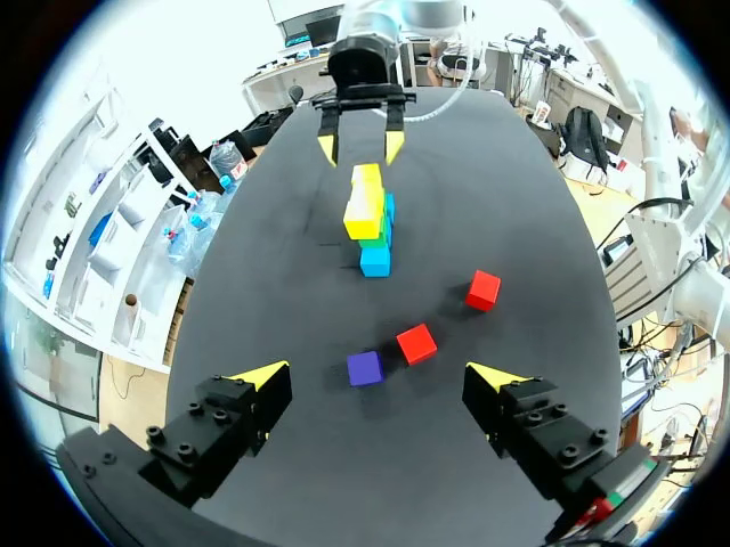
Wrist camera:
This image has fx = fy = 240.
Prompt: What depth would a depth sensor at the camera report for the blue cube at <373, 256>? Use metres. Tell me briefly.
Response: It's roughly 0.273 m from the lens.

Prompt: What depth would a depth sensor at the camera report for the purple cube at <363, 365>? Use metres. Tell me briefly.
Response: It's roughly 0.221 m from the lens.

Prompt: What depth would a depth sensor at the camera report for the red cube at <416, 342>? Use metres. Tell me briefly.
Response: It's roughly 0.225 m from the lens.

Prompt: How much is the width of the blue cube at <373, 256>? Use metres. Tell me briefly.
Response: Around 0.032 m, I'd say.

